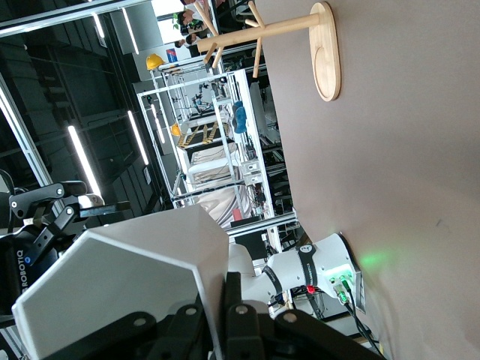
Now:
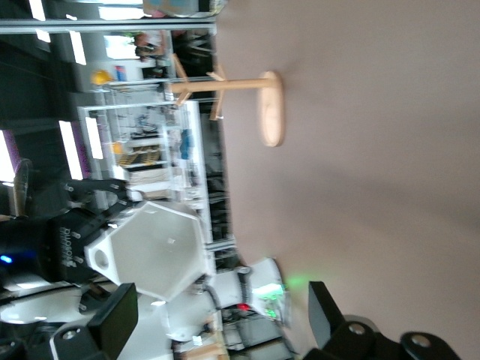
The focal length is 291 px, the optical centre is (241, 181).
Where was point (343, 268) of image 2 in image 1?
[435, 247]
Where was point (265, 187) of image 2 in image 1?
[324, 151]
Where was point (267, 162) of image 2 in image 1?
[323, 122]
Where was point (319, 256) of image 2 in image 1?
[398, 232]
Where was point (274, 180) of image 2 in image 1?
[334, 142]
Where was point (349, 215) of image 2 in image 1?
[443, 177]
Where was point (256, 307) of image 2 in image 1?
[323, 289]
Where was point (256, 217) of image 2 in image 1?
[316, 187]
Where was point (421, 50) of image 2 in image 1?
out of view
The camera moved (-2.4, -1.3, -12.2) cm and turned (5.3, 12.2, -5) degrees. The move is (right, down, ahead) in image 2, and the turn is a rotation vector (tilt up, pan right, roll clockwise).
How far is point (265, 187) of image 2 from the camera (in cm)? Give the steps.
Match in image 1: (324, 151)
Lens distortion: small
Corrected for the turn = (324, 151) rotated by (-5.3, -12.2, 5) degrees = (261, 183)
Disparity in x = 261 - 265 = -4 px, too small to triangulate
Depth by eye: about 106.2 cm
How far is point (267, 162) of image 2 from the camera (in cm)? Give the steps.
Match in image 1: (323, 122)
Lens distortion: small
Corrected for the turn = (323, 122) rotated by (-5.3, -12.2, 5) degrees = (262, 156)
Disparity in y = 156 - 162 = -6 px, too small to triangulate
Depth by eye: about 100.5 cm
